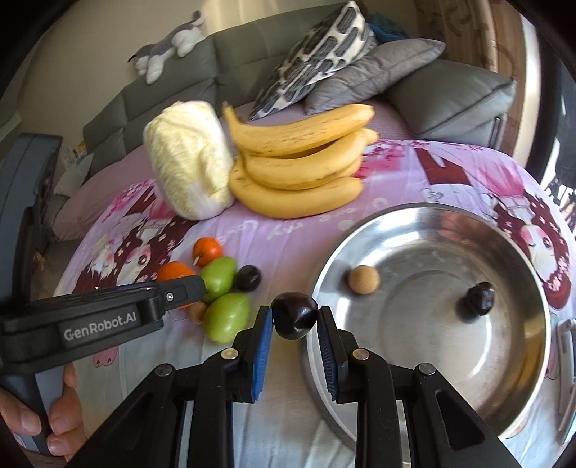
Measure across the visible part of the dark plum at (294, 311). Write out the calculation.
Physical size ≈ 2.7 cm
Endpoints: (291, 292), (299, 338)
Apparent size = √((299 − 291)² + (338 − 292)²) = 47 px
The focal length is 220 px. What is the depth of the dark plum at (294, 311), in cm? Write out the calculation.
Distance from the camera = focal length × physical size ÷ apparent size = 220 × 2.7 ÷ 47 = 12.6 cm
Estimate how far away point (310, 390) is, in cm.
12.7
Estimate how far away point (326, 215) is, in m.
0.264
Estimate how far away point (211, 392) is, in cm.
5.5
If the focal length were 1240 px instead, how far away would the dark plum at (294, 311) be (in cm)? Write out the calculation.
Distance from the camera = focal length × physical size ÷ apparent size = 1240 × 2.7 ÷ 47 = 71.2 cm
